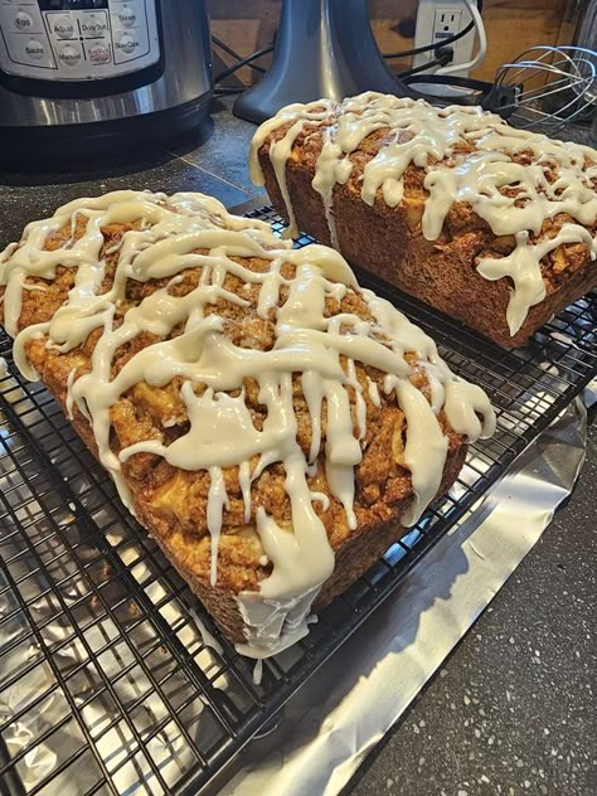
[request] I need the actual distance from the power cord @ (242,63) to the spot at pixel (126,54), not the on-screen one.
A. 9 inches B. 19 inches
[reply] A
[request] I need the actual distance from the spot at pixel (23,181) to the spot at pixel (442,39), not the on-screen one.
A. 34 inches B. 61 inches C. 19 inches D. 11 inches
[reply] C
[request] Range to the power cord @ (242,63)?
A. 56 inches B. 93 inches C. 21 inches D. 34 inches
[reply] D
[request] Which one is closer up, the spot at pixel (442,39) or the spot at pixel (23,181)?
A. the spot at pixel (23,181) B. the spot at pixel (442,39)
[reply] A
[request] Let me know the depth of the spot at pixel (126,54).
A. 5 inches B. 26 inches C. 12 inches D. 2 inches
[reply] B
